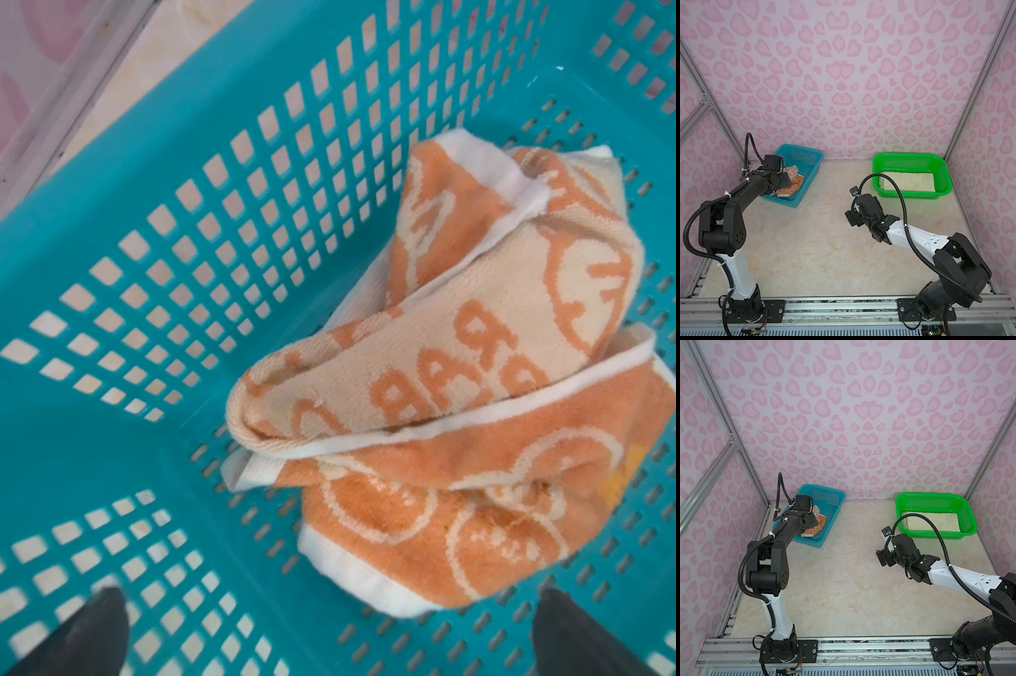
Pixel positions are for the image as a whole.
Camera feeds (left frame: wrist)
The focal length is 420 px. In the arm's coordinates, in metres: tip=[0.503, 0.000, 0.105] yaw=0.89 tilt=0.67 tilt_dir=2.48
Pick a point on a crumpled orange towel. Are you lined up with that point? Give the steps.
Crumpled orange towel: at (455, 363)
Where the gripper would land if lowered straight down: (326, 548)
Gap right in the picture ≈ 0.046 m
Gap up in the picture ≈ 0.063 m
Picture right, in the arm's axes = (cos(yaw), sin(yaw)) = (cos(0.89), sin(0.89)) = (0.629, 0.777)
Picture up, in the arm's axes = (-sin(yaw), cos(yaw)) = (-0.777, 0.629)
Move = gap right · picture right + gap up · picture up = 0.046 · (0.629, 0.777) + 0.063 · (-0.777, 0.629) = (-0.020, 0.075) m
Goal = tip + move = (0.503, 0.000) + (-0.020, 0.075) = (0.483, 0.075) m
Length of the move = √((-0.020)² + 0.075²) = 0.078 m
Lined up (within 0.02 m)? 0.078 ≥ 0.02, so no
